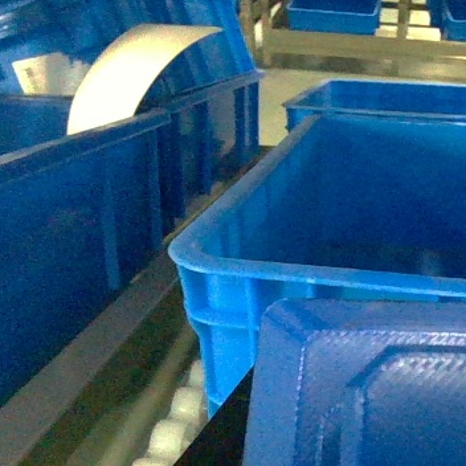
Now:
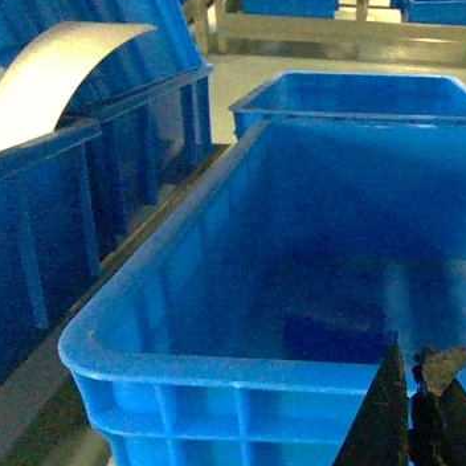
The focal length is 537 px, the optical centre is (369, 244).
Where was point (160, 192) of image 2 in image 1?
[212, 186]
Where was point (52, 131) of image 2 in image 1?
[132, 116]
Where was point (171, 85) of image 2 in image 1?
[227, 86]
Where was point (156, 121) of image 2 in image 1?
[213, 118]
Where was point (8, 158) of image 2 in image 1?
[98, 134]
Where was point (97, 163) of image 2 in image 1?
[163, 150]
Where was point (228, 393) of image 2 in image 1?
[300, 292]
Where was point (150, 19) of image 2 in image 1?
[211, 26]
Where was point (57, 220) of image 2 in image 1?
[130, 195]
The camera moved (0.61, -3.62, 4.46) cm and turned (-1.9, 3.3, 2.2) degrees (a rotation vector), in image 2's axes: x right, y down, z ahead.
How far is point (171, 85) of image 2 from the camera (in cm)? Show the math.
In image 1: (227, 86)
Lens distortion: small
With the camera's turn undone = (227, 86) rotated by (1.9, -3.3, -2.2) degrees = (185, 70)
Disparity in y = 70 - 85 = -15 px
Pixels from centre = 70 - 244 = -174 px
Depth = (focal length × move down - pixels from centre × move ahead) / disparity = (537 × (-3.62) - (-174) × 4.46) / (-15) = (-1943.94 - (-776.04)) / (-15) = -1167.9 / (-15) = 77.9 cm
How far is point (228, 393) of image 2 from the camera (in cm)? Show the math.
In image 1: (300, 292)
Lens distortion: small
With the camera's turn undone = (300, 292) rotated by (1.9, -3.3, -2.2) degrees = (270, 278)
Disparity in y = 278 - 393 = -115 px
Pixels from centre = 278 - 244 = 34 px
Depth = (focal length × move down - pixels from centre × move ahead) / disparity = (537 × (-3.62) - 34 × 4.46) / (-115) = (-1943.94 - 151.64) / (-115) = -2095.58 / (-115) = 18.2 cm
